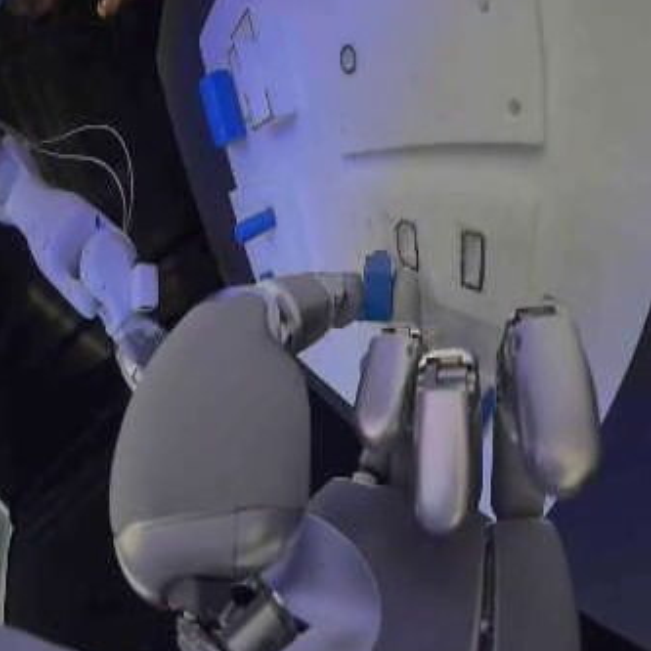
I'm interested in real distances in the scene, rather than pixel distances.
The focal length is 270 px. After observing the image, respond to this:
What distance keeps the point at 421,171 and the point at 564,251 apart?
70 mm

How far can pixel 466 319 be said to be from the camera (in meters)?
0.124

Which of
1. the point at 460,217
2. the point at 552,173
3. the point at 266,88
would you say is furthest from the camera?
the point at 266,88

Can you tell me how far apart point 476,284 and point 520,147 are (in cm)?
5.4

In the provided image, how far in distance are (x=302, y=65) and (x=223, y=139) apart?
11.8 cm

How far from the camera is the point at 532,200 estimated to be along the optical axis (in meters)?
0.077

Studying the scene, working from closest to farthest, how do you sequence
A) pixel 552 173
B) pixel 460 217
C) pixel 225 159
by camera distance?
pixel 552 173, pixel 460 217, pixel 225 159

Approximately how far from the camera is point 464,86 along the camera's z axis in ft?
0.244

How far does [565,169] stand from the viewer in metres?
0.062

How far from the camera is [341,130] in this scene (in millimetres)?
136

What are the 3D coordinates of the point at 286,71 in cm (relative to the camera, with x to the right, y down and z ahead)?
(-2.8, -13.4, 14.4)

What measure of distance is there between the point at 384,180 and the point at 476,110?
0.062 meters

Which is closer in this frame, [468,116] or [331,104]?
[468,116]

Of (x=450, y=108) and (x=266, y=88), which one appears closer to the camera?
(x=450, y=108)

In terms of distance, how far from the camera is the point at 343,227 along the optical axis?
0.178 meters

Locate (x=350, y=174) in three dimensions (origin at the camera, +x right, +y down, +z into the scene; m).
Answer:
(0.015, -0.073, 0.151)

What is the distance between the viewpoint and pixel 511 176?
81 millimetres

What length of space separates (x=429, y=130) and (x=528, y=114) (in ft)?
0.139

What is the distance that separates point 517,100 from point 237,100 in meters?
0.234

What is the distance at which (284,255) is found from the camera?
0.884ft

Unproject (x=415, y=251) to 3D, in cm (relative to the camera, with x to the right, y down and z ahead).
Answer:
(4.7, -3.2, 13.4)

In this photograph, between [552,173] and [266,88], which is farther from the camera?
[266,88]

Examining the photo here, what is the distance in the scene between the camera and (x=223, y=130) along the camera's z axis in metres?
0.214
